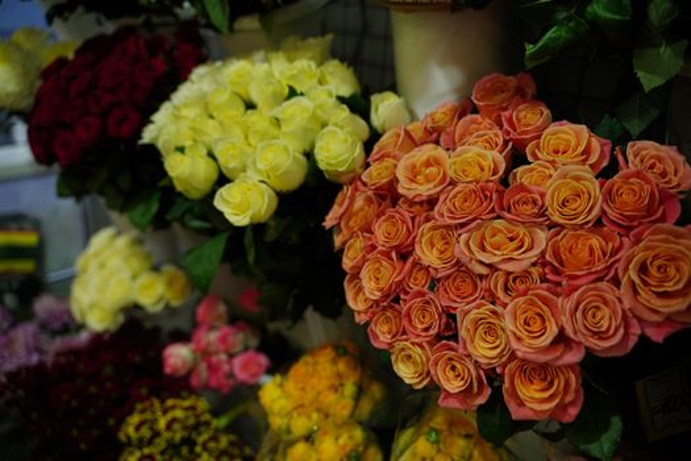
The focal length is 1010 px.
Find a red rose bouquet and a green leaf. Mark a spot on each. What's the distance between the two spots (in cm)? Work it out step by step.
Red rose bouquet: pixel (108, 112), depth ≈ 120.5 cm
Green leaf: pixel (556, 40), depth ≈ 86.5 cm
Gap in the image plane ≈ 46.3 cm
Depth gap = 120.5 − 86.5 = 34.0 cm
Distance = √(gap in the image plane² + depth gap²) = √(46.3² + 34.0²) = 57.4 cm
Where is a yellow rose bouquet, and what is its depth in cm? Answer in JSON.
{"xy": [270, 163], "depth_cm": 100.3}
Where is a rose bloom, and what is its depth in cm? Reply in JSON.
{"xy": [502, 246], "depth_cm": 83.6}
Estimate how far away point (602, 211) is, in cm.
82.7
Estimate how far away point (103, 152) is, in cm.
125.3
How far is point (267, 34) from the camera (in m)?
1.243
